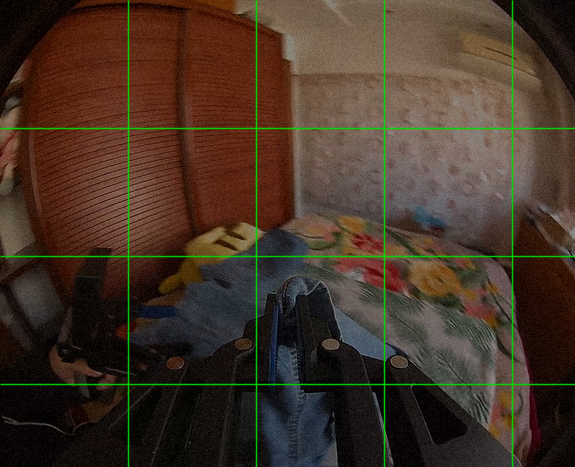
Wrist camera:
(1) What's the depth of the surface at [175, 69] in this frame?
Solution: 0.63 metres or so.
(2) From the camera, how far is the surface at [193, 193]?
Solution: 0.92 metres.
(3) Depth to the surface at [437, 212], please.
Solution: Roughly 1.74 metres from the viewpoint.
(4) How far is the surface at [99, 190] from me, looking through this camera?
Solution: Around 0.57 metres.
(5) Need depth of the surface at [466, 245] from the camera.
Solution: Its depth is about 1.59 metres.
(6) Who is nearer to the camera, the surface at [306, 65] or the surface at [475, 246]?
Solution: The surface at [475, 246] is in front.
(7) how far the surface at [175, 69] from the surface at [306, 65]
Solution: About 1.83 metres.
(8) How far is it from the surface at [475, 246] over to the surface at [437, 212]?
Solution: It's about 0.50 metres.
